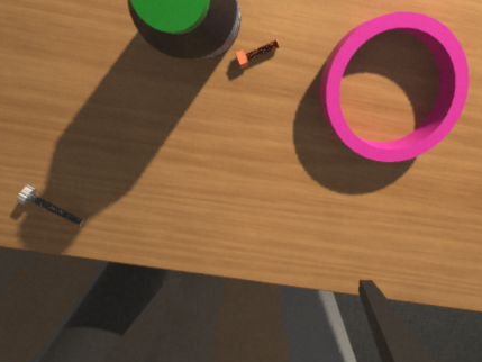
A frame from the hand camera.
(1) What offset, measured in the gripper's frame, separates the fingertips from the roll of tape at (442, 107)? Reply in plain English.
Solution: Should be 11.7 centimetres to the right, 4.7 centimetres up and 14.8 centimetres forward.
(2) Does reaching the bolt at (248, 56) mean moving the hand left or right? Reply in plain English.
Solution: Left for the bolt at (248, 56).
(3) How much reach is still needed along the approach axis to get level with point (265, 1)? Reply in plain English.
Solution: 15.6 centimetres forward.
(4) distance from fingertips to the bottle at (183, 20)? Reply in plain English.
Solution: Estimated at 10.9 centimetres.
